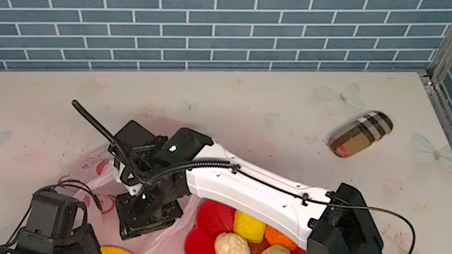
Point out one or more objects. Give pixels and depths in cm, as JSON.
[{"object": "plaid glasses case", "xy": [372, 125], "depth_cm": 109.2}]
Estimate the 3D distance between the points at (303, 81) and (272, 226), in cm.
70.6
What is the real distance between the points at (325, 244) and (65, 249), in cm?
38.3
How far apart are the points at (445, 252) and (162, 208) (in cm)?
57.6
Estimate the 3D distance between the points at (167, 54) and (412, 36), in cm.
59.9
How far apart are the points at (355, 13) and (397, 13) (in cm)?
9.8
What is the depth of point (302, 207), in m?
0.571
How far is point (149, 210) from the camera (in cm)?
76.5
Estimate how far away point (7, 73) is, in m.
1.270
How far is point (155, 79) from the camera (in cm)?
124.0
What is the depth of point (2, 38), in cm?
119.2
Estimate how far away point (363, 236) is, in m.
0.580
